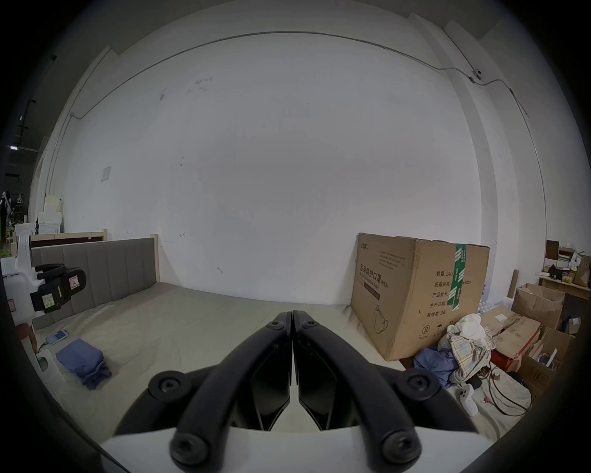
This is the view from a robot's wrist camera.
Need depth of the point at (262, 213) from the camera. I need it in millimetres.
1125 millimetres

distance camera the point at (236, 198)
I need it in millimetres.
1122 millimetres

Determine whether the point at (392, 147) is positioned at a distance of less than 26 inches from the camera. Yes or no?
no

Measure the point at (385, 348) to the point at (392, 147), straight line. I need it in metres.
1.289 metres

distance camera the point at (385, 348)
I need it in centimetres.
56.9 centimetres

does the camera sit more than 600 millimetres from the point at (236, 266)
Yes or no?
yes

